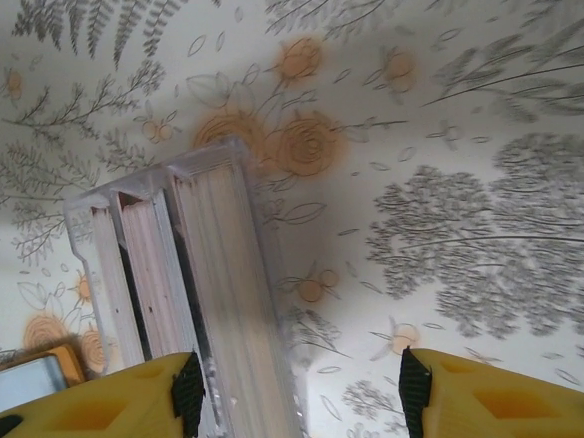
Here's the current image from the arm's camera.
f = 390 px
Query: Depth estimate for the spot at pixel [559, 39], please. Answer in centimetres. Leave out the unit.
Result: 14.5
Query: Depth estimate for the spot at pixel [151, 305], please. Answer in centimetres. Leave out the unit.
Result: 13.4
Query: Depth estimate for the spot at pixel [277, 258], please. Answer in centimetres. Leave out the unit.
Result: 18.9
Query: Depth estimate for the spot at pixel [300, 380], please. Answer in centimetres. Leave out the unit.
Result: 19.0
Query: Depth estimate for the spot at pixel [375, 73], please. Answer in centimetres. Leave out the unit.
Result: 16.8
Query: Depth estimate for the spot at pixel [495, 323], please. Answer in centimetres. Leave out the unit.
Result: 15.9
